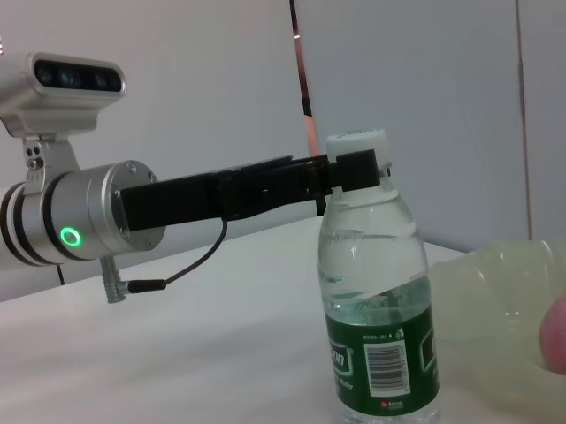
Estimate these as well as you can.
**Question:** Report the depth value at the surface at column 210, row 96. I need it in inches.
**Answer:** 30.8 in

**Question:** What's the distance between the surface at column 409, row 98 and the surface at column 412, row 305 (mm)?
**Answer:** 419 mm

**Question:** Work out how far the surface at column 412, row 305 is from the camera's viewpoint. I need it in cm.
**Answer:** 27.7 cm

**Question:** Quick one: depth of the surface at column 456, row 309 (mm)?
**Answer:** 401 mm

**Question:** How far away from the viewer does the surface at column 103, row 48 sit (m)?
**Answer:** 0.706 m

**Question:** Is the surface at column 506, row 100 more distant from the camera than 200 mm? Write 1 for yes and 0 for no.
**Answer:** 1

